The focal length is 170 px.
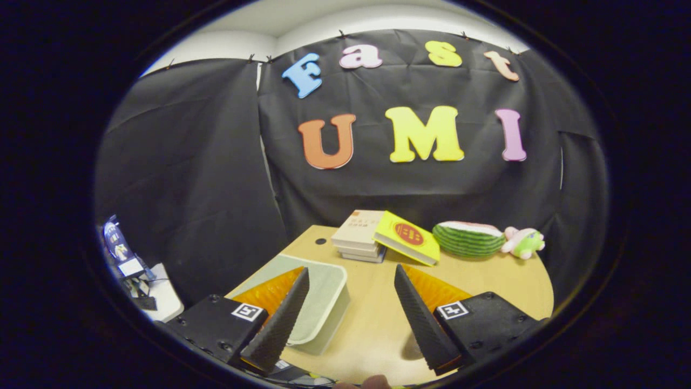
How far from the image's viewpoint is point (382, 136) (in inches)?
29.15

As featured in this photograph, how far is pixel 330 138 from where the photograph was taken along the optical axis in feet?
2.716

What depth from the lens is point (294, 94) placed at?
80.1 centimetres

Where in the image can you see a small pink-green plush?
(524, 242)

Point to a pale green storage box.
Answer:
(324, 297)

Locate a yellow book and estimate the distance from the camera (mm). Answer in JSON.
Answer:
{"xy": [408, 237], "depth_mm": 585}

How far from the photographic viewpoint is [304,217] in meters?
1.062

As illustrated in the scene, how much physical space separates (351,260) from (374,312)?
29.5cm

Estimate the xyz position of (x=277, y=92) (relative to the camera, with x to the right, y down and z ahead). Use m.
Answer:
(-0.454, -0.745, 0.820)

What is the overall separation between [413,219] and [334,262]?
444 millimetres

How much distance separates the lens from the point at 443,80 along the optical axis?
527 millimetres

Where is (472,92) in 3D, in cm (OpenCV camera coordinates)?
(56.9, -55.7, 49.6)

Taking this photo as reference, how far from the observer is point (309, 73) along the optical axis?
2.334 ft

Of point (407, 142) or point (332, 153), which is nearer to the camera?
point (407, 142)

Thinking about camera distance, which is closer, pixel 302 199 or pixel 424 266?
pixel 424 266

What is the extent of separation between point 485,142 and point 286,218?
1263 millimetres

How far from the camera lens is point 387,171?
78.9cm

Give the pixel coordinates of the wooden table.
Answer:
[502,280]

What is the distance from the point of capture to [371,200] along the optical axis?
2.819 feet

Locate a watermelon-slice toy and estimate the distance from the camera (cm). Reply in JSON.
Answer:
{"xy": [469, 238], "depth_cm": 48.7}

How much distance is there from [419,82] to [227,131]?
1050 mm

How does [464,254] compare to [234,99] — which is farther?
[234,99]
